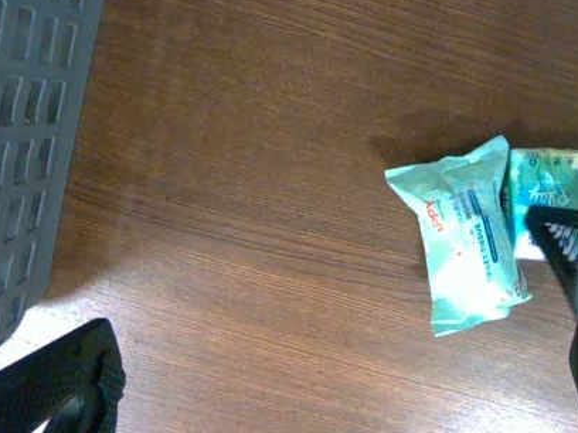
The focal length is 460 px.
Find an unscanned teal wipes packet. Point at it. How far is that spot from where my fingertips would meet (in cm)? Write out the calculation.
Where the fingertips would meet: pixel (344, 342), depth ~ 9.5 cm
Unscanned teal wipes packet: pixel (449, 190), depth ~ 30.7 cm
Forward = object depth - fingertip depth = 30.7 - 9.5 = 21.2 cm
Right of the fingertips ~ 6.8 cm
Down from the fingertips ~ -2.7 cm
Distance = sqrt(forward**2 + right**2 + down**2) = sqrt(21.2**2 + 6.8**2 + (-2.7)**2) = 22.4 cm
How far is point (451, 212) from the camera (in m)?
0.303
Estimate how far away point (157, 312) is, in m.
0.361
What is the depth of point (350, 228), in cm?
34.8
